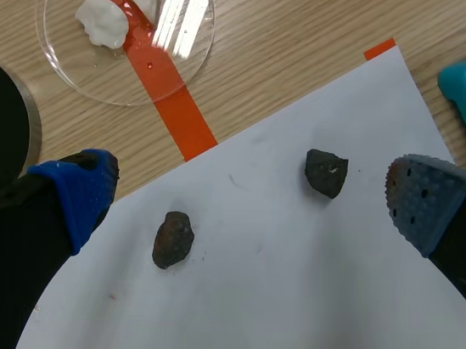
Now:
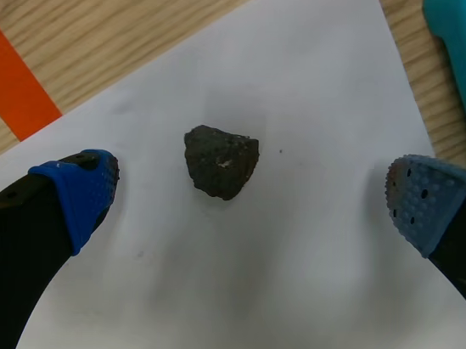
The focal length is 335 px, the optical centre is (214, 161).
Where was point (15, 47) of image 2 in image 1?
[195, 100]
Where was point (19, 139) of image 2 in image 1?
[185, 160]
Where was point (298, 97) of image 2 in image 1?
[369, 135]
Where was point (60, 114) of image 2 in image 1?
[216, 143]
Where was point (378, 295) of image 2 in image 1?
[437, 290]
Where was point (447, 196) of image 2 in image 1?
on the gripper
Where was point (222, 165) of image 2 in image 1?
[332, 171]
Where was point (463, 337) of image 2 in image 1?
out of view
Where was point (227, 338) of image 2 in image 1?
[321, 331]
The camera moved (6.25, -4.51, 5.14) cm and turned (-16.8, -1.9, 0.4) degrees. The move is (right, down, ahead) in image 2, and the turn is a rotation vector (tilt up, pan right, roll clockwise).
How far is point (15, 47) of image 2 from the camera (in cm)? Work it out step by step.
Same point in image 1: (195, 100)
Lens distortion: small
Corrected for the turn = (195, 100) rotated by (16.8, 1.9, -0.4) degrees = (204, -10)
Disparity in x = 204 - 15 = 189 px
Pixels from centre = 204 - 214 = -10 px
Depth = (focal length × move right - pixels from centre × move ahead) / disparity = (335 × 6.25 - (-10) × 5.14) / 189 = (2093.75 - (-51.4)) / 189 = 2145.15 / 189 = 11.3 cm
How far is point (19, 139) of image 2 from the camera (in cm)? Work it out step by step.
Same point in image 1: (185, 160)
Lens distortion: small
Corrected for the turn = (185, 160) rotated by (16.8, 1.9, -0.4) degrees = (195, 59)
Disparity in x = 195 - 19 = 176 px
Pixels from centre = 195 - 214 = -19 px
Depth = (focal length × move right - pixels from centre × move ahead) / disparity = (335 × 6.25 - (-19) × 5.14) / 176 = (2093.75 - (-97.66)) / 176 = 2191.41 / 176 = 12.5 cm
